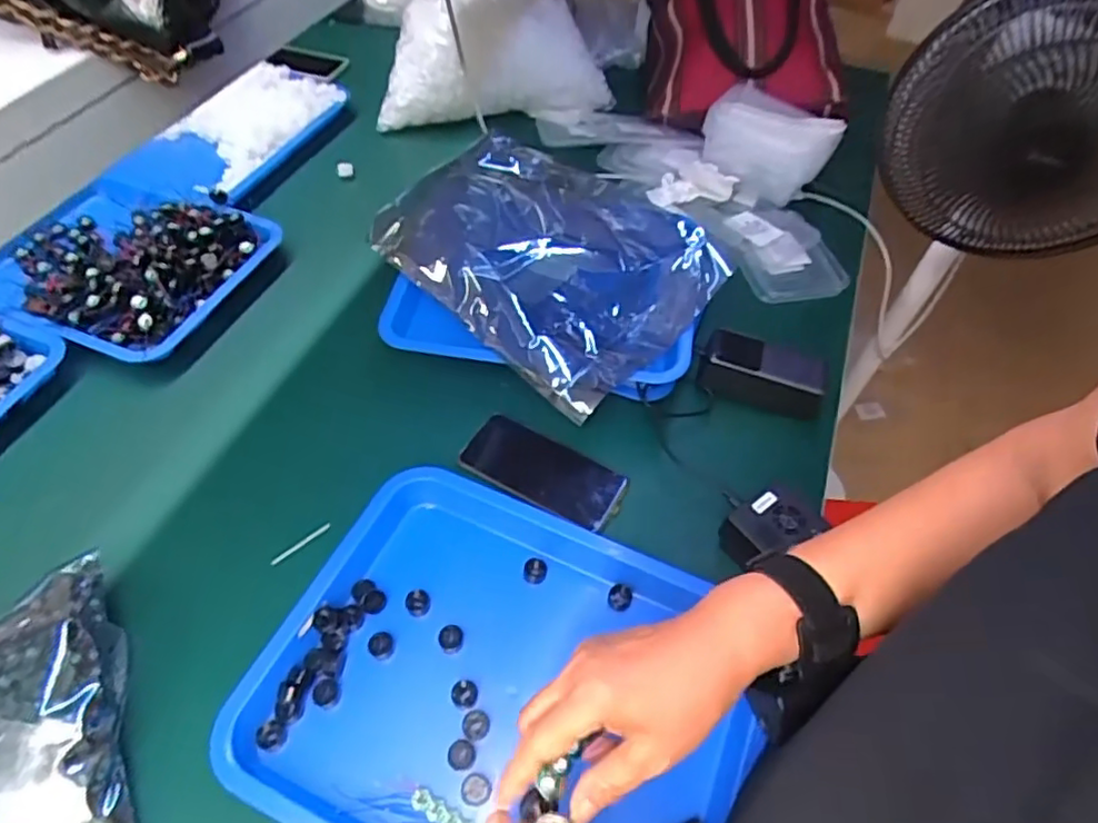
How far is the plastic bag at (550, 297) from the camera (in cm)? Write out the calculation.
Edges: (449, 160), (667, 350)
Real span across the view: about 30.9 cm
Span in the image = sqrt((667 - 449)^2 + (350 - 160)^2) = 289 px
Focal length: about 670 px
Depth = focal length * real span / span in the image = 670 * 30.9 / 289 = 71.6 cm
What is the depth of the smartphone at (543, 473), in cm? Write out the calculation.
Edges: (472, 436), (617, 508)
Real span across the view: about 16.3 cm
Span in the image = sqrt((617 - 472)^2 + (508 - 436)^2) = 162 px
Depth = focal length * real span / span in the image = 670 * 16.3 / 162 = 67.4 cm
